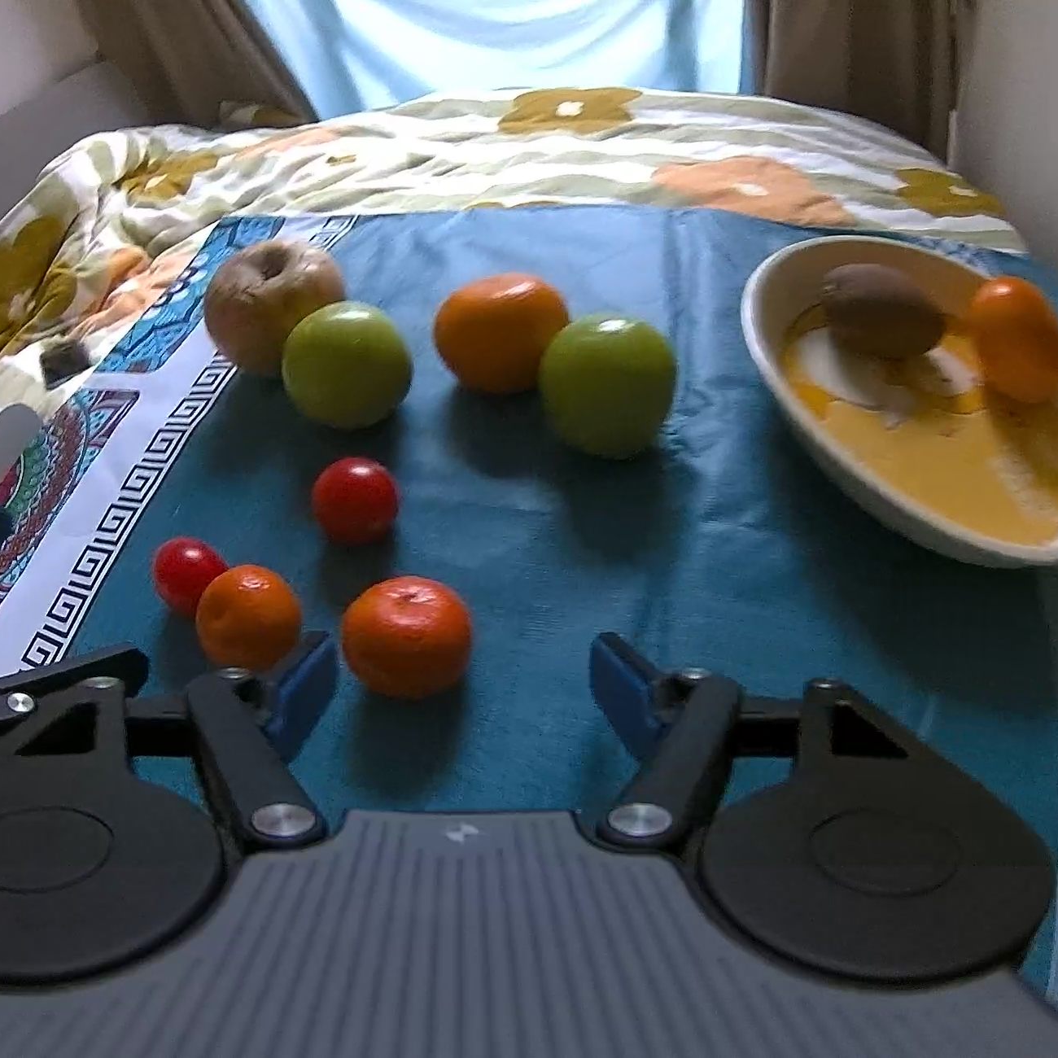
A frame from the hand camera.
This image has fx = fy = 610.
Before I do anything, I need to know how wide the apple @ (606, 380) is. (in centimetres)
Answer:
4.9 cm
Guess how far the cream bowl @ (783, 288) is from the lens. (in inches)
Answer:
9.6 in
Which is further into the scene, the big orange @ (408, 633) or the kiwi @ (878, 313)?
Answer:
the kiwi
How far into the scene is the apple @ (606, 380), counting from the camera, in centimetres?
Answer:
20.4 cm
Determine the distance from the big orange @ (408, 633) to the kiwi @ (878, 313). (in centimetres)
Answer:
23.8 cm
